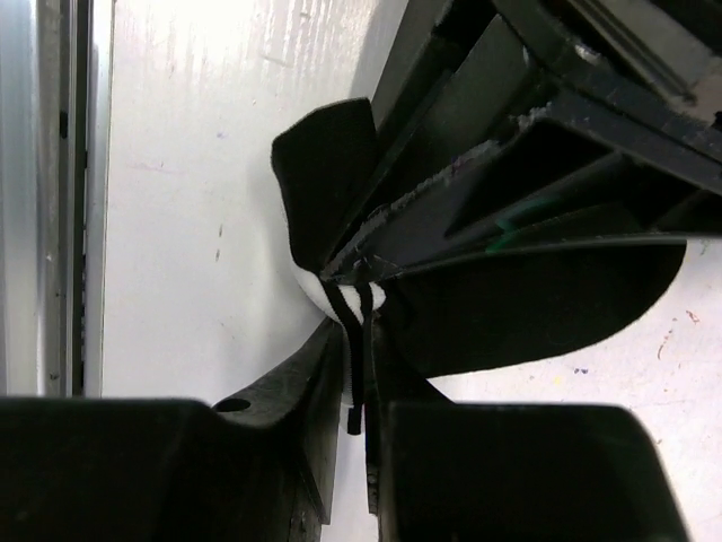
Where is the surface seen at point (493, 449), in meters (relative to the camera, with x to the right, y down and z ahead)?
(0.009, 0.013, 0.032)

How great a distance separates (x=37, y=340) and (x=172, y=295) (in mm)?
44

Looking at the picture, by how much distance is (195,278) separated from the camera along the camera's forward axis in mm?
143

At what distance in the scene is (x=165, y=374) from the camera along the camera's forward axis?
0.151 metres

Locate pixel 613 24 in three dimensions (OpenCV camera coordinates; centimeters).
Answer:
(3.3, -3.3, 6.0)

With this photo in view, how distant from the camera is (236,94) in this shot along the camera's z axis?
0.129 metres

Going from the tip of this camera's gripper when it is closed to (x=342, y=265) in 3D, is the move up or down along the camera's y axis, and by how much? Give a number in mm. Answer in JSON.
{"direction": "up", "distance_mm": 19}

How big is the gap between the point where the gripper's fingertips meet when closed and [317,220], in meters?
0.047

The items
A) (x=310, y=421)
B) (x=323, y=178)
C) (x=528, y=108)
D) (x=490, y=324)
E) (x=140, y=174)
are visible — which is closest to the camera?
(x=528, y=108)

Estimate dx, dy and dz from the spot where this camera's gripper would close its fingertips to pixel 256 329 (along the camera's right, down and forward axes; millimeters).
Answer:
(-34, 2, 3)

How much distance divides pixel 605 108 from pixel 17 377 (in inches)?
6.94

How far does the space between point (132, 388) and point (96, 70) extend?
10.0cm

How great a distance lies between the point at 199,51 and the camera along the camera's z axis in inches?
4.87

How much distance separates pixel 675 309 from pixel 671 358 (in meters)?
0.023

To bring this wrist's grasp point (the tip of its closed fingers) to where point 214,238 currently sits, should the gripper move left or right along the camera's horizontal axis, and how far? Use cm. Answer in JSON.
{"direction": "left", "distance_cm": 4.4}

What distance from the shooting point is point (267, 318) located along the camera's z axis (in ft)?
0.496

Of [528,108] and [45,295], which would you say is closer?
[528,108]

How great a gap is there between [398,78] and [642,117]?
62mm

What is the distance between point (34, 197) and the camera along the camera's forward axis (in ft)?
0.414

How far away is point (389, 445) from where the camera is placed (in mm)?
42

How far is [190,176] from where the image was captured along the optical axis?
13.3cm

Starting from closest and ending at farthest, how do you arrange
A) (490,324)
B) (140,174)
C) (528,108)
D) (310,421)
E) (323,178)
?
(528,108) < (310,421) < (323,178) < (140,174) < (490,324)

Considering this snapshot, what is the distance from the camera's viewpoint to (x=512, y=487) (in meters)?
0.030

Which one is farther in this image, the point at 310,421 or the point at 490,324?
the point at 490,324

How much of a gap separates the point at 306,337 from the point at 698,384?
176 mm

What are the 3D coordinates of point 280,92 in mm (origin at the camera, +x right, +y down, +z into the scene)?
(-27, -52, 131)

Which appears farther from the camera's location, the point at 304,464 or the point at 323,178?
the point at 323,178
